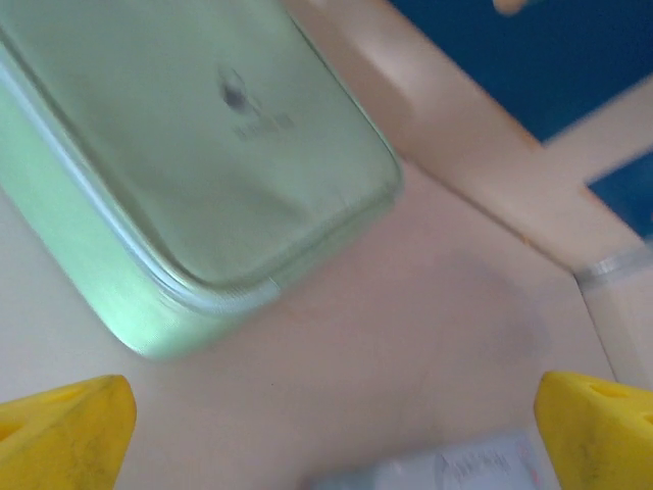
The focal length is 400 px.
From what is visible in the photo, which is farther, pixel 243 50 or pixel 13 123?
pixel 243 50

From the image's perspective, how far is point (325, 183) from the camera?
0.912 ft

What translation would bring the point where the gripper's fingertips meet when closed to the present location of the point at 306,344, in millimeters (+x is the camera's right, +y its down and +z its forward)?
(-18, 43, 221)

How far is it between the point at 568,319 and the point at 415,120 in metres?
0.437

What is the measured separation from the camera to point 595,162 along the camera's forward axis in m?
0.625

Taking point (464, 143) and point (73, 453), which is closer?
point (73, 453)

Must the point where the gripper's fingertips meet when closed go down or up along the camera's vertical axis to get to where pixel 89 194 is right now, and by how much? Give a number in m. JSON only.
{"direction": "up", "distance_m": 0.057}

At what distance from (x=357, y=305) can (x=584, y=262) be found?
2.271 feet

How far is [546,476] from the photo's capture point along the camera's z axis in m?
0.427

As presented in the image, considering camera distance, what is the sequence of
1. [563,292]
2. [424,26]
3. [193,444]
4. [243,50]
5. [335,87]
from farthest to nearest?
[563,292]
[424,26]
[335,87]
[243,50]
[193,444]

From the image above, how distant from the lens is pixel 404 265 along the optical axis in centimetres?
45.1

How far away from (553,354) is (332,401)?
0.432 meters

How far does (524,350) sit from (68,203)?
544mm

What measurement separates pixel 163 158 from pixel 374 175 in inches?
6.75

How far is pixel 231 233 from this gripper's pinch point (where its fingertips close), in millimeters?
130

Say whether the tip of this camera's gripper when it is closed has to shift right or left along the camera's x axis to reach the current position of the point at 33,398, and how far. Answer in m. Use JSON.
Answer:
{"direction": "left", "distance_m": 0.060}

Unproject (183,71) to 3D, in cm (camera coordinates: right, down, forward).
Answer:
(-8.8, -10.5, 24.4)

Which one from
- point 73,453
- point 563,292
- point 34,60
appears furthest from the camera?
point 563,292

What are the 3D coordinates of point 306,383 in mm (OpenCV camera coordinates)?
(-15, 103, 297)

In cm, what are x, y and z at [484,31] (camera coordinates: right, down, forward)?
(18.5, -25.2, 46.9)

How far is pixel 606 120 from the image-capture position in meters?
0.564

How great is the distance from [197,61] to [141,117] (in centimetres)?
7.4

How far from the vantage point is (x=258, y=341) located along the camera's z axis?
288 mm

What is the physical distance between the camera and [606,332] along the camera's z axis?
2.617ft

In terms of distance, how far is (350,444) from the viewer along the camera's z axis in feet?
0.968

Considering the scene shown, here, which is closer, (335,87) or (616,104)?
(335,87)

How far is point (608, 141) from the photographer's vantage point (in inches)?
23.28
